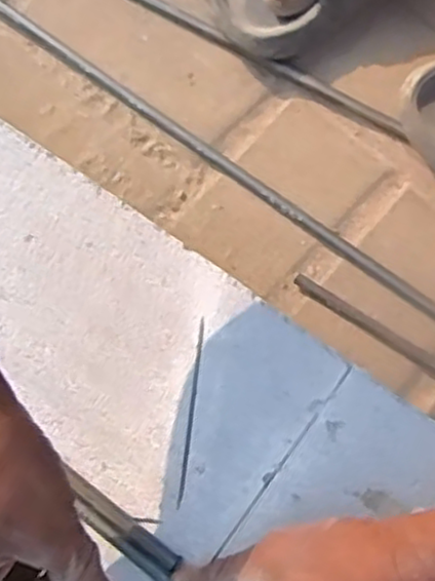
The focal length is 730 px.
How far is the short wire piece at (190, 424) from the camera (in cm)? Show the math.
Edge pixels: (202, 317), (178, 508)
Real span ≈ 10.8 cm
Span in the image = sqrt((202 - 178)^2 + (508 - 317)^2) = 193 px
Distance = focal length * real span / span in the image = 730 * 10.8 / 193 = 40.8 cm
